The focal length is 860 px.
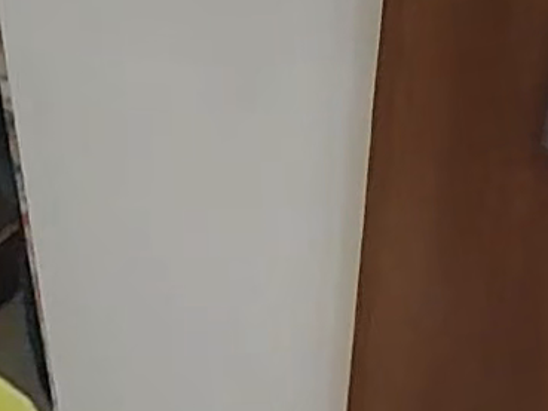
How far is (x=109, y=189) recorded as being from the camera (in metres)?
1.39

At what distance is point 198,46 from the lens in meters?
1.13

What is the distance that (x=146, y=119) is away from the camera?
4.216ft

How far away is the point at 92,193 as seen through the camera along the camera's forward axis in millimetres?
1414

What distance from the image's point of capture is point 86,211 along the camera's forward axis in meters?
1.43

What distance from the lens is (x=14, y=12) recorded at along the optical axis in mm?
1210

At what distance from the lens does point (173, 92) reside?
1.23 metres
